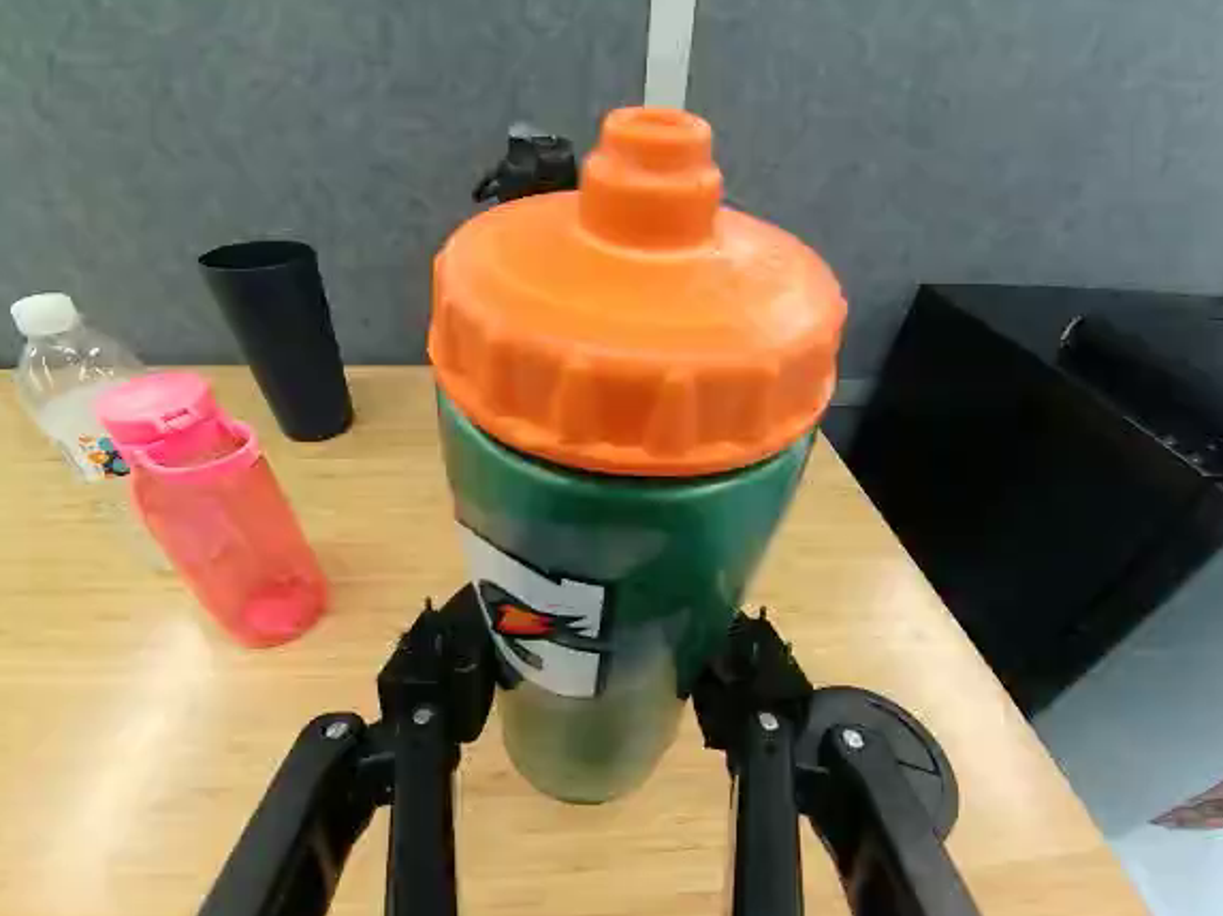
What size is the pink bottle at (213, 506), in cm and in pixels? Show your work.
True size ≈ 17.1 cm
Opposite edges: (148, 375), (280, 640)
Apparent size = √((280 − 148)² + (640 − 375)²) = 296 px
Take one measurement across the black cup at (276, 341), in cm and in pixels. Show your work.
True size ≈ 7.7 cm
Opposite edges: (244, 352), (331, 323)
Apparent size = √((331 − 244)² + (352 − 323)²) = 92 px
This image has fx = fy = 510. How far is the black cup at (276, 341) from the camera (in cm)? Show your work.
Distance = focal length × true size ÷ apparent size = 510 × 7.7 ÷ 92 = 42.7 cm
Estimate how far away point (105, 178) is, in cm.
51.7
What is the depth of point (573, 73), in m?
0.492
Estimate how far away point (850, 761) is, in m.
0.115
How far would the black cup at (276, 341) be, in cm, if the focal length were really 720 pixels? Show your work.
Distance = focal length × true size ÷ apparent size = 720 × 7.7 ÷ 92 = 60.3 cm
